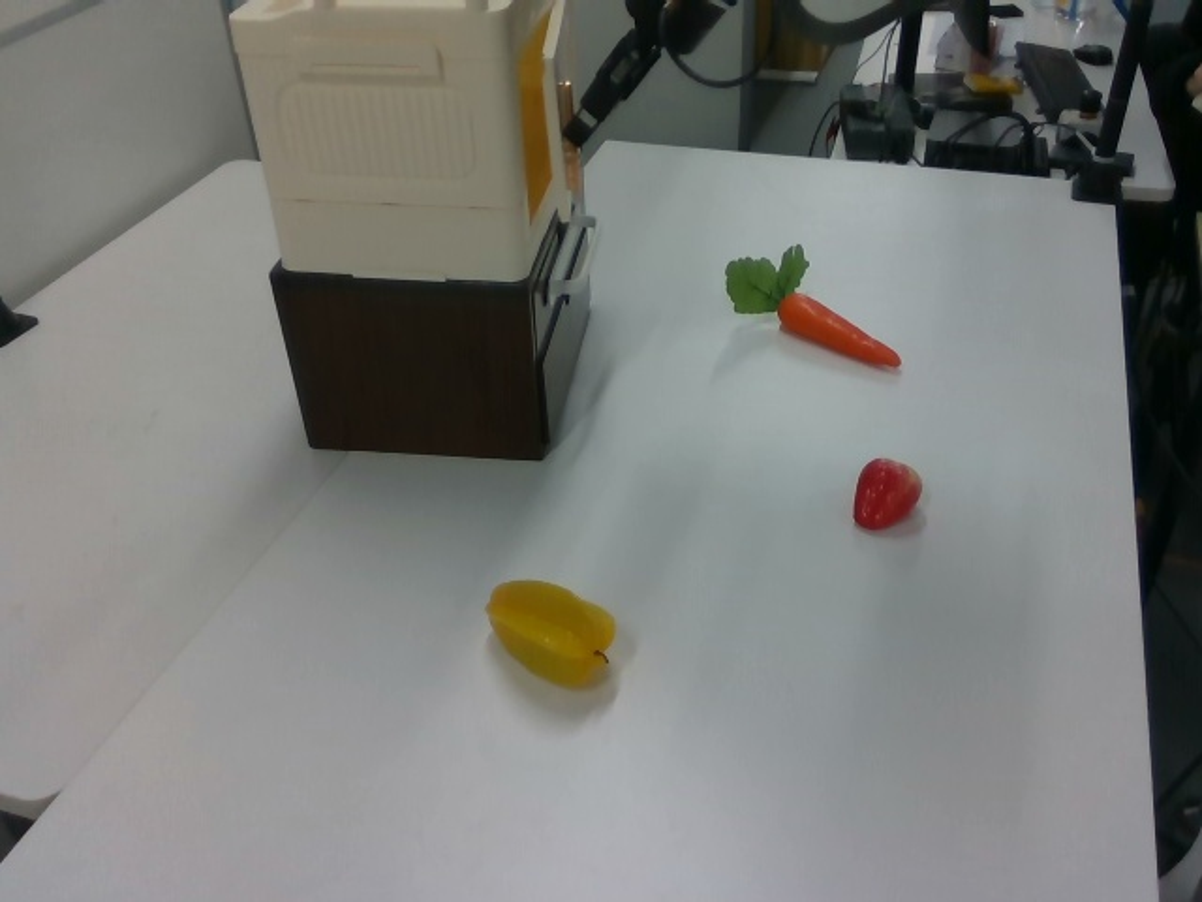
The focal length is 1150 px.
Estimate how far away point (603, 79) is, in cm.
96.3
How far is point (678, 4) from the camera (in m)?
0.940
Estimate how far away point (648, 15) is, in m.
0.949
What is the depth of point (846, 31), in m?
0.829
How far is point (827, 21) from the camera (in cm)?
82.3
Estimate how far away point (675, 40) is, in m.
0.958
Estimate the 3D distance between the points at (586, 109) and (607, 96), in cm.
5.0
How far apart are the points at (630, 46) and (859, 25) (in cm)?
21.7
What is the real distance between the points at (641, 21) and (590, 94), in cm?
7.5
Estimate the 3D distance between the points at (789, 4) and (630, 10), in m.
0.176
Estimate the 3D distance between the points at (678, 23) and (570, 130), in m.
0.147
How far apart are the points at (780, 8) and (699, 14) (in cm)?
11.1
